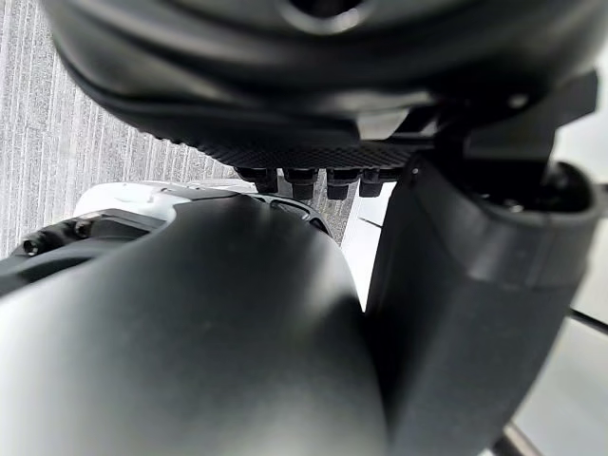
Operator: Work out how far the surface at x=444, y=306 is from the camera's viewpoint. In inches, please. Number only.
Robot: 1.9
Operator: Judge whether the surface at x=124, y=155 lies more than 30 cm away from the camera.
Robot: Yes.
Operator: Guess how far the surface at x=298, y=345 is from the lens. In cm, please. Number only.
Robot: 6.2
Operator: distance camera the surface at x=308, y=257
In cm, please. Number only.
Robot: 9.0
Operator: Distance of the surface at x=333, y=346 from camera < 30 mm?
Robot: No.
